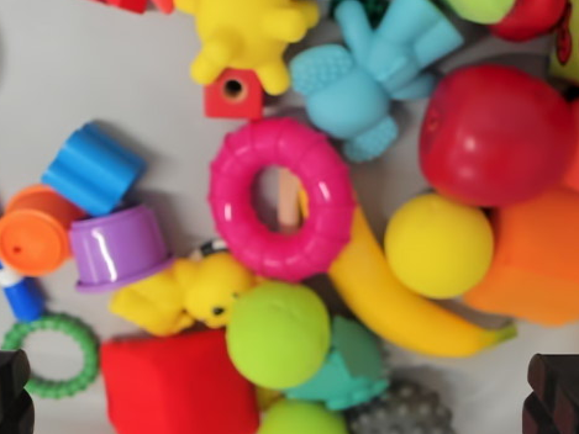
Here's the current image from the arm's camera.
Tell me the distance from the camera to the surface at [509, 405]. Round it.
44 centimeters

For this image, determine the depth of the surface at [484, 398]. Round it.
44 centimeters

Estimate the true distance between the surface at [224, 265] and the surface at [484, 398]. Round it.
21 centimeters

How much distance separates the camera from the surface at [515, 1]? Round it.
31 centimeters

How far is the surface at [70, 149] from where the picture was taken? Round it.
35 centimeters

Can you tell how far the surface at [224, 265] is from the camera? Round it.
38 centimeters

